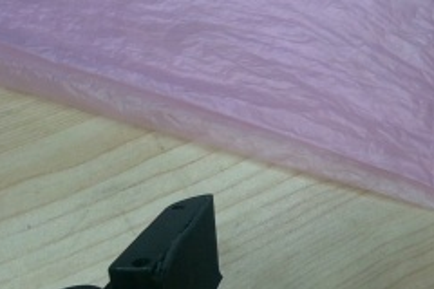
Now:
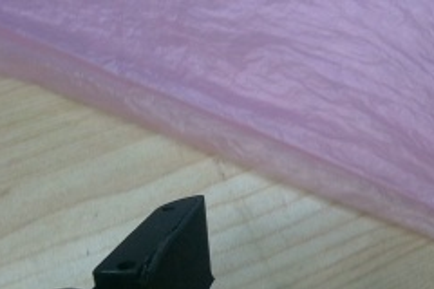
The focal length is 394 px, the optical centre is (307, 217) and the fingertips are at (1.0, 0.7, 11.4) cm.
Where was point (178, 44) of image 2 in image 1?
[116, 35]
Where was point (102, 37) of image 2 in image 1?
[41, 32]
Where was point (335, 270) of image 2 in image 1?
[270, 225]
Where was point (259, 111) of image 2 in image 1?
[194, 87]
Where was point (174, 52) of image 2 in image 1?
[113, 42]
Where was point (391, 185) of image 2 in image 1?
[321, 144]
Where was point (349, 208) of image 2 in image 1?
[284, 168]
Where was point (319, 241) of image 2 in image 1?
[255, 200]
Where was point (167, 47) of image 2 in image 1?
[106, 38]
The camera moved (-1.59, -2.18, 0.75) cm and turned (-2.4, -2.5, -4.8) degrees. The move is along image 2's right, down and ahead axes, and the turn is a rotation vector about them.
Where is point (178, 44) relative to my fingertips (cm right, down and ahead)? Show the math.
Same point in image 1: (116, 35)
Lens distortion: small
Corrected for the turn = (116, 35) rotated by (2.4, 2.5, 4.8) degrees = (149, 4)
Disparity in y = 4 - 44 = -40 px
Pixels from centre = 4 - 217 = -213 px
Depth = (focal length · move down - pixels from centre · move ahead) / disparity = (394 · (-2.18) - (-213) · 0.75) / (-40) = (-858.92 - (-159.75)) / (-40) = -699.17 / (-40) = 17.5 cm
Right of the camera = (x - centre x) · depth / focal length = (178 - 307) · 17.5 / 394 = -5.7 cm
Down from the camera = (y - centre y) · depth / focal length = (44 - 217) · 17.5 / 394 = -7.7 cm
From the fingertips = (right, down, depth) - fingertips = (-5.7, -7.7, 17.5) - (1.0, 0.7, 11.4) = (-6.7, -8.4, 6.1) cm
If I closed now, would that point be between the fingertips? no
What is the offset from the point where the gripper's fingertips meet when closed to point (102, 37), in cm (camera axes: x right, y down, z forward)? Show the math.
Same point in image 1: (41, 32)
Lens distortion: small
Corrected for the turn = (41, 32) rotated by (2.4, 2.5, 4.8) degrees = (77, -4)
Disparity in y = -4 - 37 = -41 px
Pixels from centre = -4 - 217 = -221 px
Depth = (focal length · move down - pixels from centre · move ahead) / disparity = (394 · (-2.18) - (-221) · 0.75) / (-41) = (-858.92 - (-165.75)) / (-41) = -693.17 / (-41) = 16.9 cm
Right of the camera = (x - centre x) · depth / focal length = (102 - 307) · 16.9 / 394 = -8.8 cm
Down from the camera = (y - centre y) · depth / focal length = (37 - 217) · 16.9 / 394 = -7.7 cm
From the fingertips = (right, down, depth) - fingertips = (-8.8, -7.7, 16.9) - (1.0, 0.7, 11.4) = (-9.8, -8.4, 5.5) cm
If I closed now, would that point be between the fingertips? no
